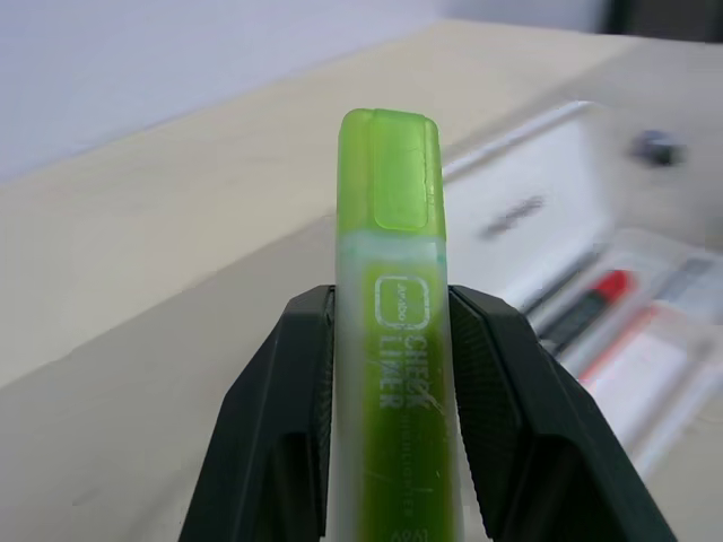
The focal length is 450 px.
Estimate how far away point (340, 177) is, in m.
0.111
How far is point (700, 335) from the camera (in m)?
0.240
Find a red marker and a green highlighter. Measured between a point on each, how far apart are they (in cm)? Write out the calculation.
Red marker: pixel (613, 287), depth ≈ 26.7 cm
Green highlighter: pixel (398, 479), depth ≈ 8.2 cm
Offset across the image ≈ 14.9 cm
Depth offset = 26.7 - 8.2 = 18.5 cm
Straight-line distance = √(offset across the image² + depth offset²) = √(14.9² + 18.5²) = 23.8 cm
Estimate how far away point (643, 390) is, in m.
0.220
